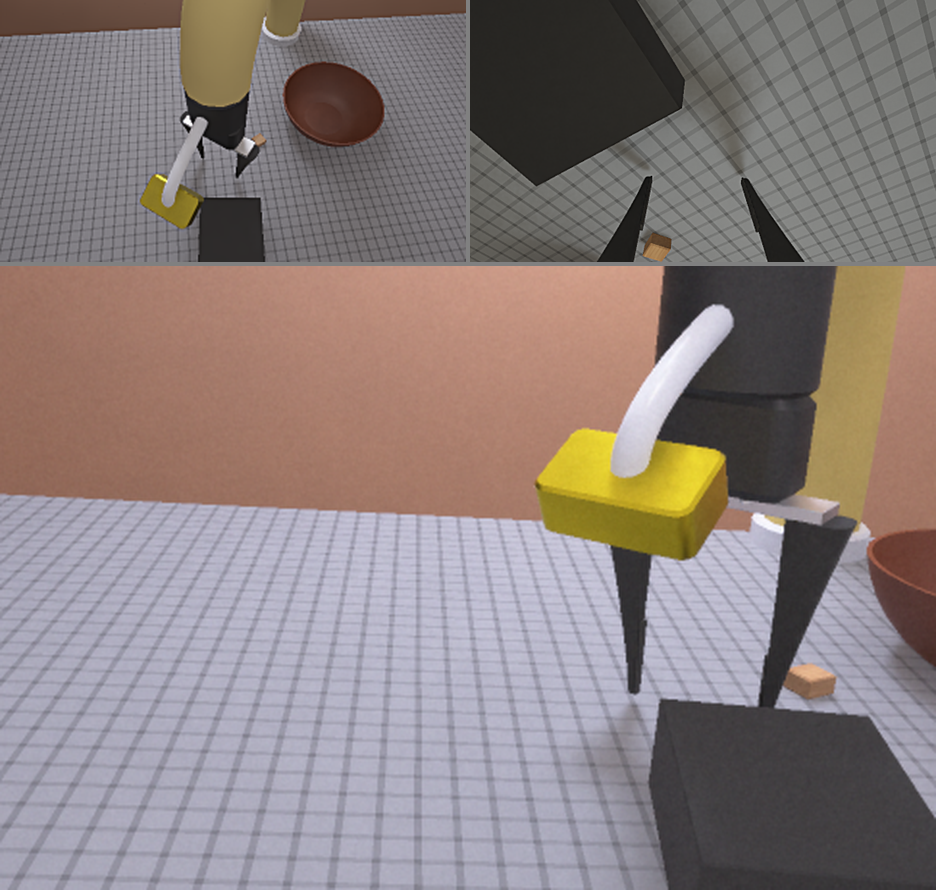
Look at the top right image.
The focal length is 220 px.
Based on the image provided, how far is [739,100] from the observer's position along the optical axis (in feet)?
0.455

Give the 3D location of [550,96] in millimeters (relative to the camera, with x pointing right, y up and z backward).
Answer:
(-63, 15, -88)

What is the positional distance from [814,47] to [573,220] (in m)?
0.220

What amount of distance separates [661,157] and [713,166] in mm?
38

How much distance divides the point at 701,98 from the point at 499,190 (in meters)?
0.177

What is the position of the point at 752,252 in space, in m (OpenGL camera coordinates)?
(0.045, -0.112, -0.215)

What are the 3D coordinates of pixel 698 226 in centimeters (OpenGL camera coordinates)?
(-0.4, -8.2, -19.5)

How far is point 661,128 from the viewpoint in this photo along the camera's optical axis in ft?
0.479

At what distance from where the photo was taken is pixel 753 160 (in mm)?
162

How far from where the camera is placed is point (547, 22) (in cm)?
7.4

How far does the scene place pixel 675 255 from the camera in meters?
0.214

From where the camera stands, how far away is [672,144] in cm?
15.3

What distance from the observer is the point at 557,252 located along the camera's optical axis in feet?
0.681

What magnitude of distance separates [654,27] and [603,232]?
0.177 m

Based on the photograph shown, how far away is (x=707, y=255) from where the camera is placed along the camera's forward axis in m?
0.216

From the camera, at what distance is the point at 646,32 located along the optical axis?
9.8cm
